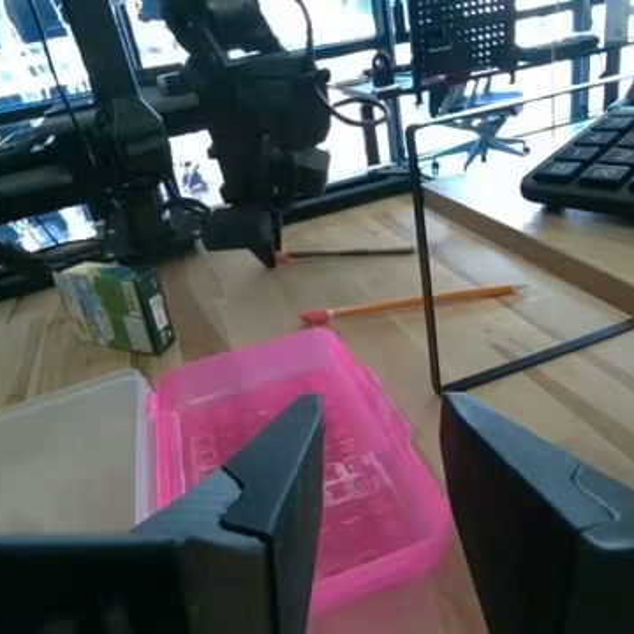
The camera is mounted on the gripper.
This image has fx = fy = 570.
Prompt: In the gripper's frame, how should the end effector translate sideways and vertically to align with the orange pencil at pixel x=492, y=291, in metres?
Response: right: 0.124; down: 0.097

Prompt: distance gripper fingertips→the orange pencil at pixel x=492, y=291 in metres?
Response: 0.413

